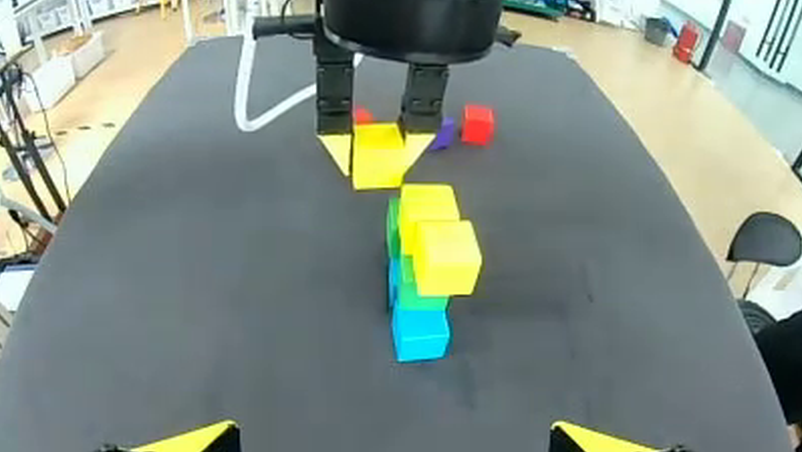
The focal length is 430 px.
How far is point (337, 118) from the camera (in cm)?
23.1
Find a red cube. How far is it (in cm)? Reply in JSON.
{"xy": [480, 118], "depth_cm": 41.6}
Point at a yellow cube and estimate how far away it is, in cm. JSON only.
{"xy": [448, 255], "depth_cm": 21.7}
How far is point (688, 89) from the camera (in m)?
2.663
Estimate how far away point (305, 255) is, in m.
0.323
